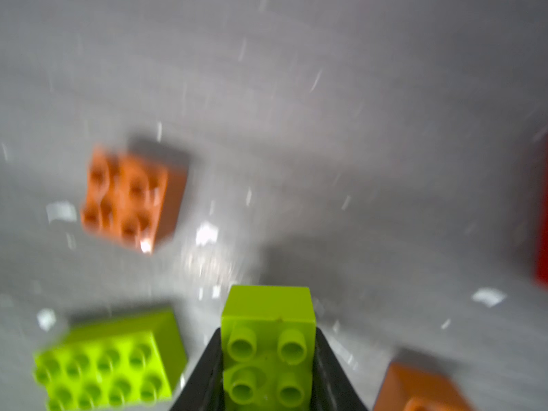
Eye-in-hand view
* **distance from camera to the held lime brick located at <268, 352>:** 3 inches
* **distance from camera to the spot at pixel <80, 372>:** 4 inches
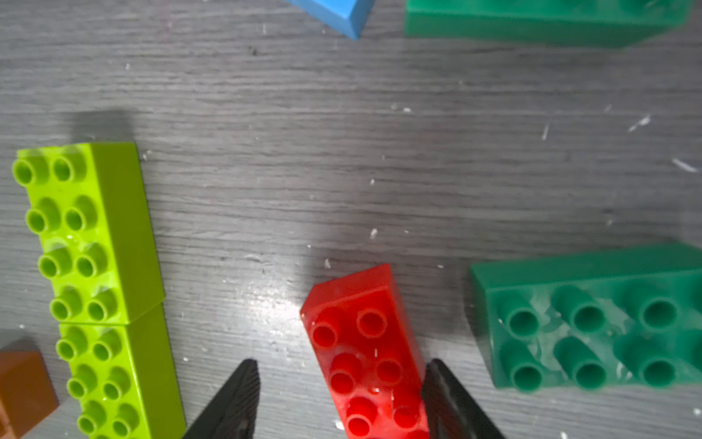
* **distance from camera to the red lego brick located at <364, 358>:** 4 inches
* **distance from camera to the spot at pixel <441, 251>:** 4 inches
